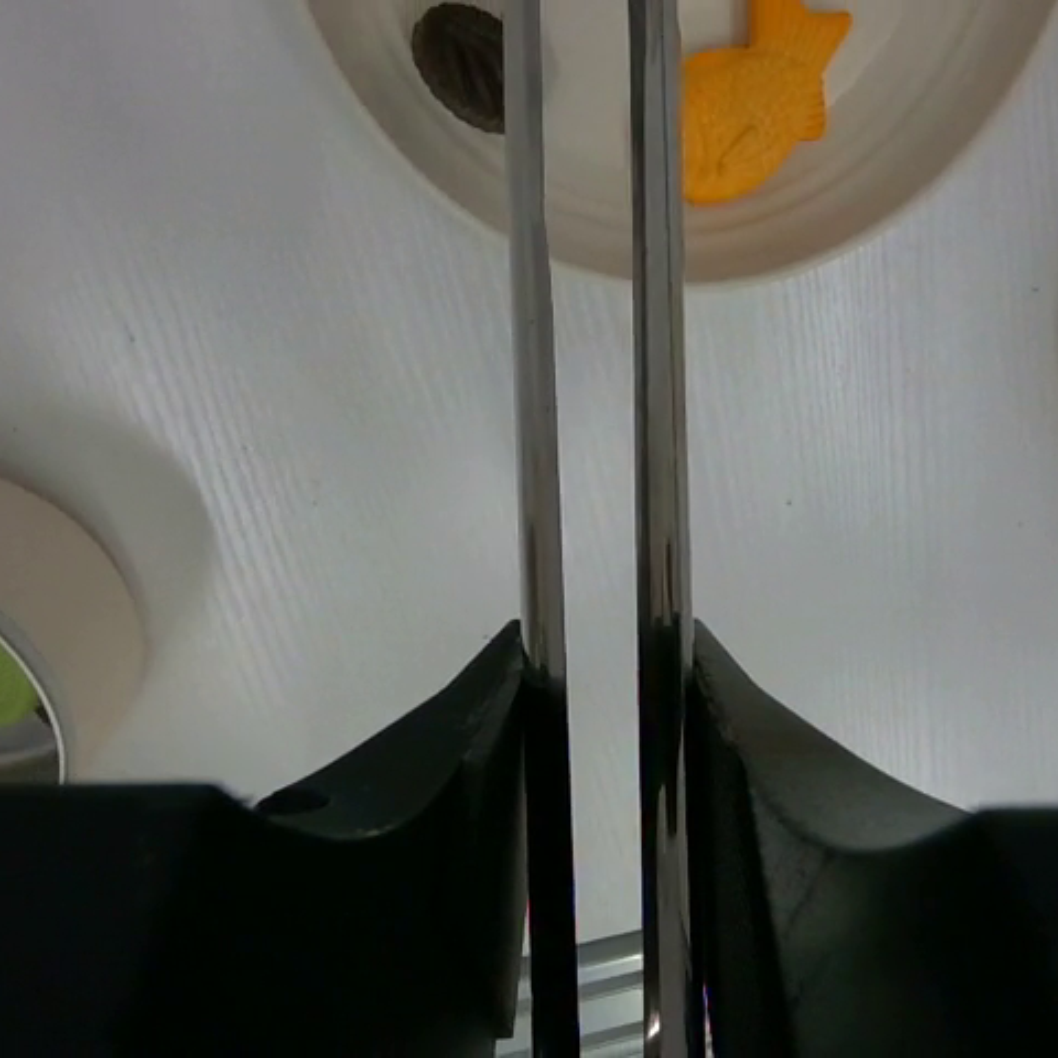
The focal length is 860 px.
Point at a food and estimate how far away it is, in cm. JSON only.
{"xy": [752, 100], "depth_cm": 22.2}
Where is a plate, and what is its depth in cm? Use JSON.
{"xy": [924, 71], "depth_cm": 23.5}
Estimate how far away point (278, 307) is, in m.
0.248
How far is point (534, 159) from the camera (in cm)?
23.5
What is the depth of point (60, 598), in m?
0.234
